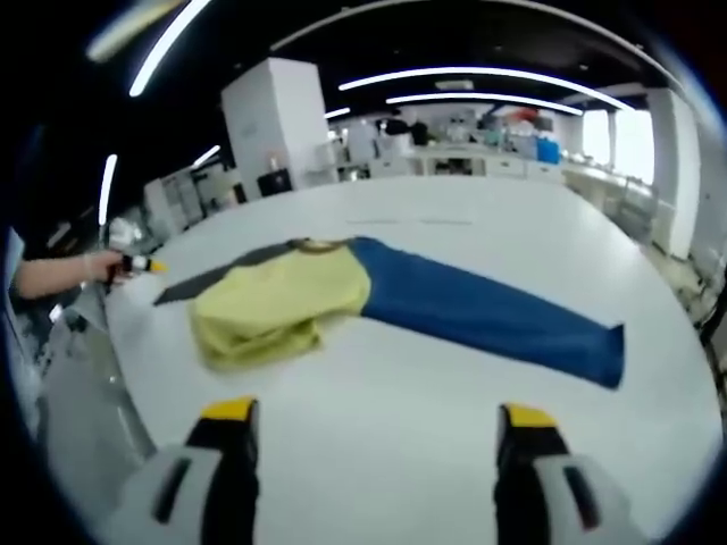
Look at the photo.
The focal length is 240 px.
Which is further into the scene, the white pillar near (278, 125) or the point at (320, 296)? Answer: The white pillar near (278, 125).
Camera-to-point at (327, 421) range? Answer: 17.0 centimeters.
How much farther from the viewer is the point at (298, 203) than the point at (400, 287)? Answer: 61.6 centimeters.
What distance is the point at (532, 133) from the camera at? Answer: 349.5 centimeters.
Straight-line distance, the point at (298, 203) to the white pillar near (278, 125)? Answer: 219.6 centimeters.
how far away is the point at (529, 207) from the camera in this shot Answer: 50.8 centimeters.
